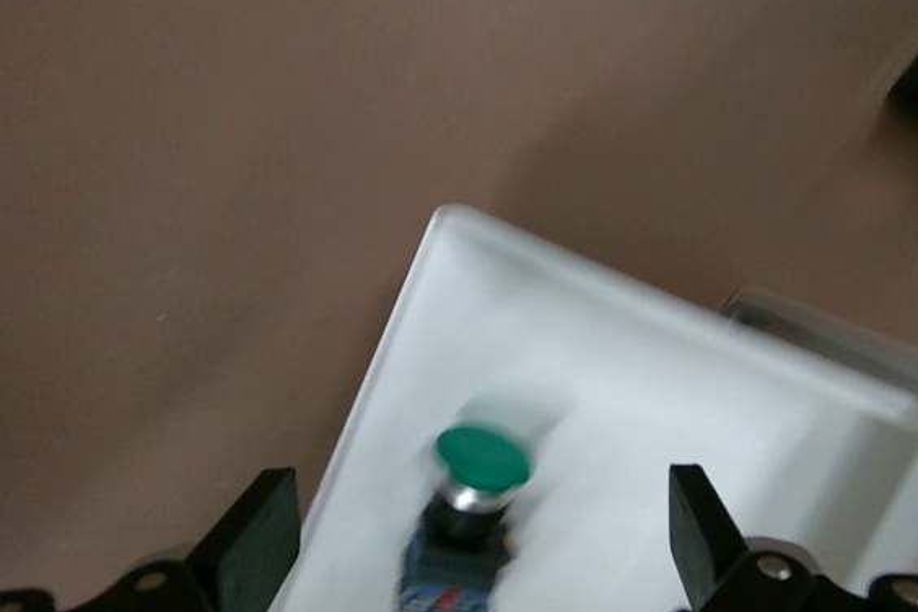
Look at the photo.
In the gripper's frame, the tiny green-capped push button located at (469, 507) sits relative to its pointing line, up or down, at 79 mm down.
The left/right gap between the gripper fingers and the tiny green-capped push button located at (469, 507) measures 14 mm left.
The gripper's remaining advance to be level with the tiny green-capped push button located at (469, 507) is 126 mm.
